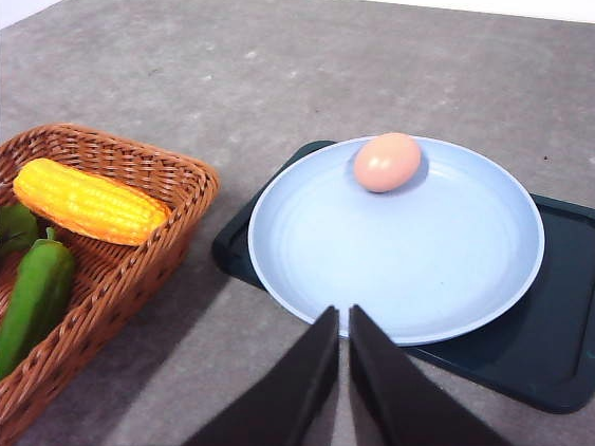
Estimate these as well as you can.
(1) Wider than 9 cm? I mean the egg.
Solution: nope
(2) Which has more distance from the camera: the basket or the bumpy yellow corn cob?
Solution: The bumpy yellow corn cob is farther.
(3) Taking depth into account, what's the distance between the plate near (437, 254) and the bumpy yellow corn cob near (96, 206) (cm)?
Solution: Somewhere around 24.0 cm.
